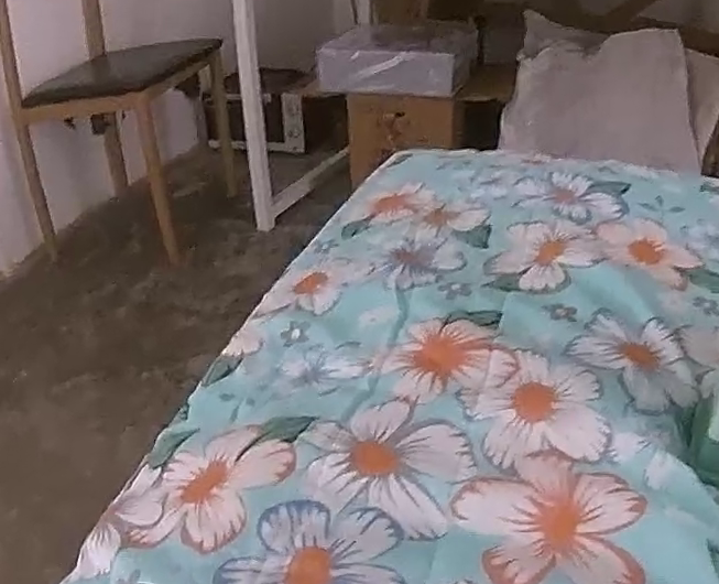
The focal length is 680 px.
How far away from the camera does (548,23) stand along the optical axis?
1564mm

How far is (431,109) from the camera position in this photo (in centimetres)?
139.0

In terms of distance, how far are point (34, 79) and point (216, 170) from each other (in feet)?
2.000

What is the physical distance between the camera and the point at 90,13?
5.055ft

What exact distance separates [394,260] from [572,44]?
1375 mm

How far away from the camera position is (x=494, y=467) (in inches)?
10.13

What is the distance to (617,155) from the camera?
4.960ft

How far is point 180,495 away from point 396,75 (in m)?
1.239

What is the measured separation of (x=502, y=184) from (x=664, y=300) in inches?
6.66

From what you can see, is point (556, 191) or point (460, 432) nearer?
point (460, 432)

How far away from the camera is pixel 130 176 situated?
1837 millimetres

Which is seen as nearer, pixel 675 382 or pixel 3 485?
pixel 675 382

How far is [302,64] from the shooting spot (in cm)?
237.3

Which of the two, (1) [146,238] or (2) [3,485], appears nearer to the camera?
(2) [3,485]

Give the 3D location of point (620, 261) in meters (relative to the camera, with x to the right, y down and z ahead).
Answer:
(0.152, -0.021, 0.378)

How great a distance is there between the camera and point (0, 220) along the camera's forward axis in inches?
58.63

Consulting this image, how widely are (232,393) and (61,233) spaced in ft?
4.968

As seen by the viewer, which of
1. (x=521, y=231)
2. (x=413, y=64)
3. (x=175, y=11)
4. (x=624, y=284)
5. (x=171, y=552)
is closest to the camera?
(x=171, y=552)

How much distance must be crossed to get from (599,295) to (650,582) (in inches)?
6.78

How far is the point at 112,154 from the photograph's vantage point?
1.750m

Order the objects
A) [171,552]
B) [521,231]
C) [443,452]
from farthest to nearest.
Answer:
[521,231]
[443,452]
[171,552]

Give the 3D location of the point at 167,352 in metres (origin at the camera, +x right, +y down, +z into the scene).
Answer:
(-0.349, 0.100, 1.197)

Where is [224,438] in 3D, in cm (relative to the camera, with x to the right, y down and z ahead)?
(-6.0, 6.2, 28.8)
